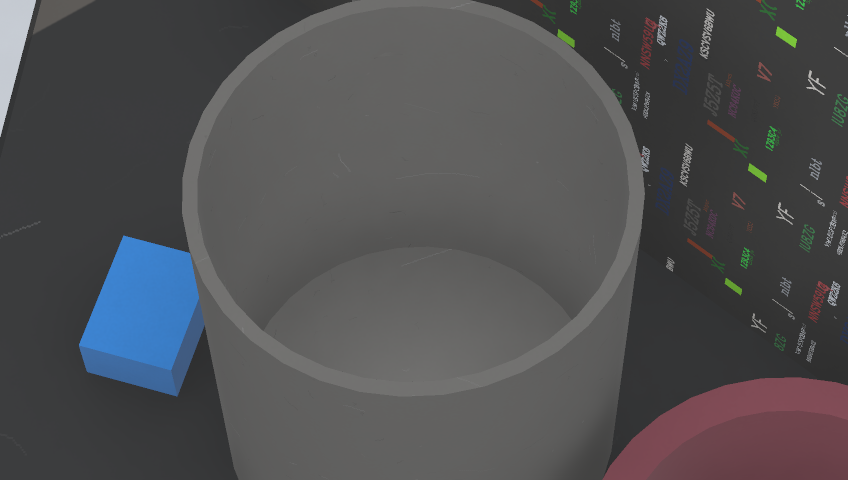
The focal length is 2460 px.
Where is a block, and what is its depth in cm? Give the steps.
Pixel: (145, 318)
Edges: (124, 381), (174, 249)
Size in pixels = √((174 - 124)² + (381 - 249)²) = 141 px
Real size ≈ 3.3 cm
Depth = focal length · real size / size in pixels = 2460 · 3.3 / 141 = 57.6 cm
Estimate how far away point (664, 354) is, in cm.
58.3
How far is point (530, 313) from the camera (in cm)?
58.4
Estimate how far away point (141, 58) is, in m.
0.62
